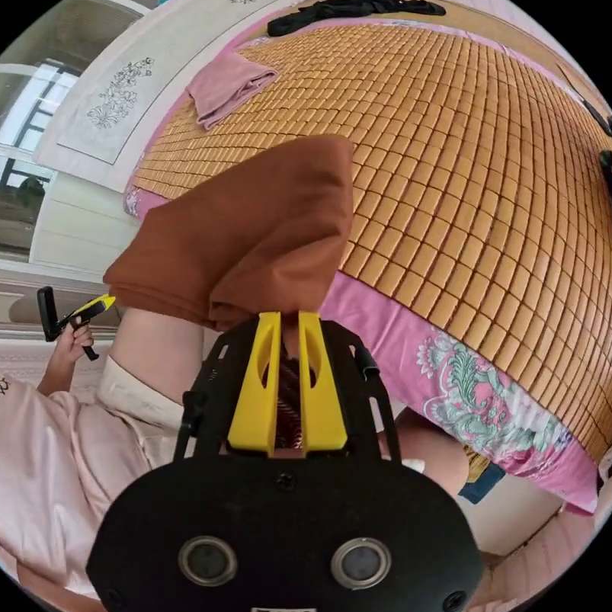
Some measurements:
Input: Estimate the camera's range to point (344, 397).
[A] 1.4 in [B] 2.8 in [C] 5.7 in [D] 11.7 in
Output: B
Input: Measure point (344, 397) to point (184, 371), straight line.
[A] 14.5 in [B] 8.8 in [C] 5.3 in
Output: A
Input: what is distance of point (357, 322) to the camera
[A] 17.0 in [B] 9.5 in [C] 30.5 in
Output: B
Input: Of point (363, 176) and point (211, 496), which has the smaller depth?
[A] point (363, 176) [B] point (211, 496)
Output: B
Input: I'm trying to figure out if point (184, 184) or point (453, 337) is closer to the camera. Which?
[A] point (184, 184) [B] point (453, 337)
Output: B
